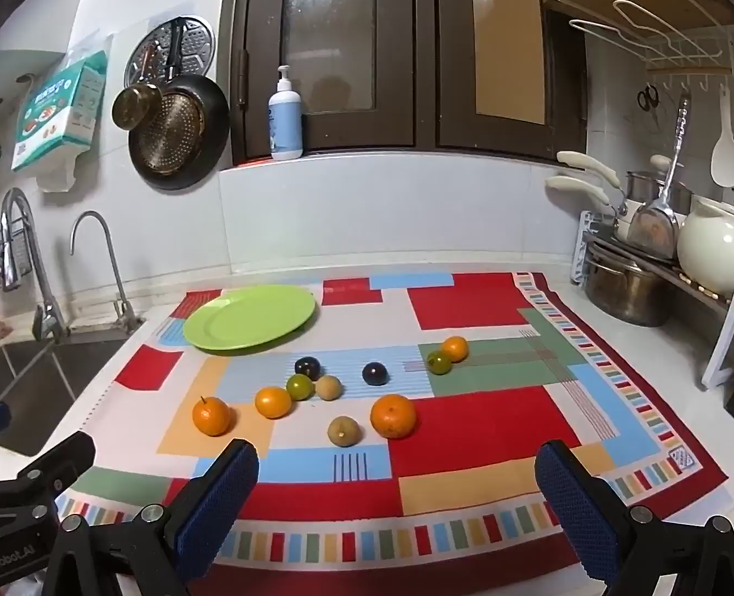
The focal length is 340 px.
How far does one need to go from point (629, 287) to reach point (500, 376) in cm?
33.0

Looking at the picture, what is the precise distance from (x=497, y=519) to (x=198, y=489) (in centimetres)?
22.2

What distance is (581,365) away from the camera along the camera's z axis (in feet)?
1.202

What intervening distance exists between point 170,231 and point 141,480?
1.641 ft

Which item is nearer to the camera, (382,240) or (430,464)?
(430,464)

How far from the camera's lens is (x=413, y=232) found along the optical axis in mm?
613

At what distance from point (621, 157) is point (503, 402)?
0.623 metres

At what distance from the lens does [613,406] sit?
290 millimetres

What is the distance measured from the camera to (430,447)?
0.895 ft

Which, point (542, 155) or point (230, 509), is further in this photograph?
point (542, 155)

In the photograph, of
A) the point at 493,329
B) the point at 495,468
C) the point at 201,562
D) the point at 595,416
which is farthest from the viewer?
the point at 493,329

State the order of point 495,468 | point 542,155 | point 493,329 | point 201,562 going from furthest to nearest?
point 542,155 → point 493,329 → point 495,468 → point 201,562

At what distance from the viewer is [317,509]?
0.219 m

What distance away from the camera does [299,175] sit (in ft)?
1.852

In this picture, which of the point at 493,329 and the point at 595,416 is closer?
the point at 595,416

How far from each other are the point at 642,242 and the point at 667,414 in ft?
0.988

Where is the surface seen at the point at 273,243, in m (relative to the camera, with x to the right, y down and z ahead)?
(-0.175, -0.105, 0.613)

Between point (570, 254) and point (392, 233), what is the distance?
1.276 feet

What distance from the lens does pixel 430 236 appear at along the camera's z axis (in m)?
0.617

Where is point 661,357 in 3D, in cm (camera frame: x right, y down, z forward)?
(45.1, 7.6, 36.5)

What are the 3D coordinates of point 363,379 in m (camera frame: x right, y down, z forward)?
(-0.004, 0.091, 0.371)

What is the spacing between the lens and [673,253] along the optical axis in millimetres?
373

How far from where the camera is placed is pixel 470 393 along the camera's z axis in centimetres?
33.8
